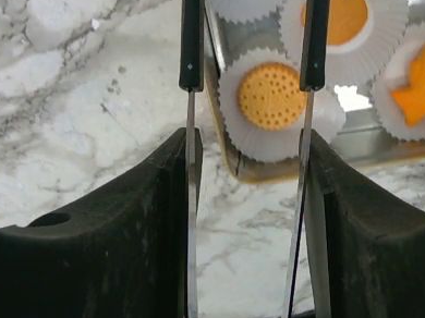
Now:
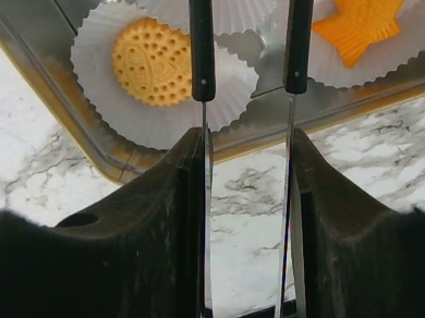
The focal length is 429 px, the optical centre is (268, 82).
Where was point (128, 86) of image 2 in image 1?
[246, 109]
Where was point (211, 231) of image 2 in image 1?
[253, 239]
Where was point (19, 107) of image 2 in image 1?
[141, 108]
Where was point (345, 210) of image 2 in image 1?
on the gripper
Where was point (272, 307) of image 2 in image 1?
out of view
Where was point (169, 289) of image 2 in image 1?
on the gripper
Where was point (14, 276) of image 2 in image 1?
on the gripper
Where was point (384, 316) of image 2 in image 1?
on the gripper
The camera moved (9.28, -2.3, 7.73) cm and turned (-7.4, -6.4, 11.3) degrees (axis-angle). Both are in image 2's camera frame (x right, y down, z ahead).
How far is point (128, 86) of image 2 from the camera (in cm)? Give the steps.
In image 1: (246, 109)
Lens distortion: small
Corrected for the turn = (246, 109) rotated by (7.4, 6.4, -11.3) degrees = (294, 53)
Shift in x = 294 - 128 = 166 px
Pixels from centre = 294 - 268 = 26 px
Depth = (focal length * move right - pixels from centre * move ahead) / shift = (429 * 9.28 - 26 * 7.73) / 166 = (3981.12 - 200.98) / 166 = 3780.14 / 166 = 22.8 cm
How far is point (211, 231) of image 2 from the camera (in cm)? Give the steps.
In image 1: (253, 239)
Lens distortion: small
Corrected for the turn = (253, 239) rotated by (7.4, 6.4, -11.3) degrees = (325, 175)
Shift in x = 325 - 211 = 114 px
Pixels from centre = 325 - 268 = 57 px
Depth = (focal length * move right - pixels from centre * move ahead) / shift = (429 * 9.28 - 57 * 7.73) / 114 = (3981.12 - 440.61) / 114 = 3540.51 / 114 = 31.1 cm
